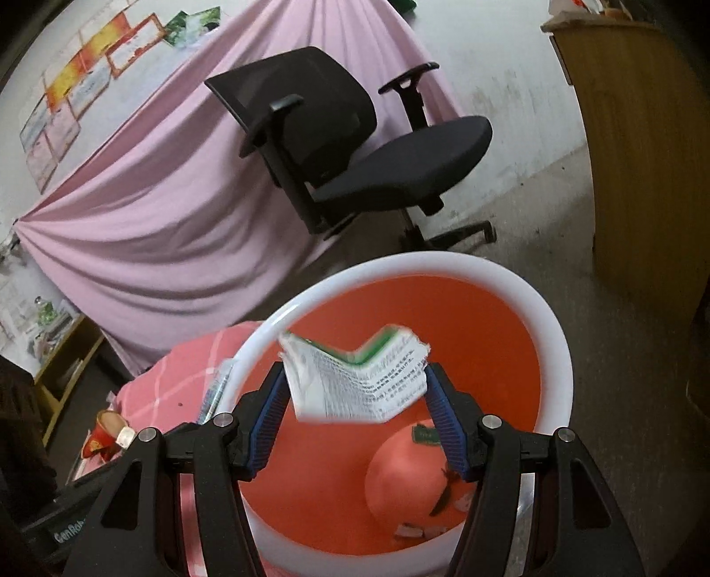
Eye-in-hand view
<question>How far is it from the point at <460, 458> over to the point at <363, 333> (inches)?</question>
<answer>8.8</answer>
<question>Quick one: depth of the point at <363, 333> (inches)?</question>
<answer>11.4</answer>
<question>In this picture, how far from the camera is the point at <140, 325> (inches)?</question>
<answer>34.5</answer>
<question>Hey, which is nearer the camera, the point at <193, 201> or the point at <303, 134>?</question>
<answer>point at <303, 134></answer>
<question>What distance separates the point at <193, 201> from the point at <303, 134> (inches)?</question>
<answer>17.6</answer>
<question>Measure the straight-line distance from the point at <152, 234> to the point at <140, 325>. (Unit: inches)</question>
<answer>15.4</answer>
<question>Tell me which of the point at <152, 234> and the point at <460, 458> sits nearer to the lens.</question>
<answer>point at <460, 458></answer>
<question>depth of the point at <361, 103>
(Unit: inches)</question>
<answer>29.1</answer>
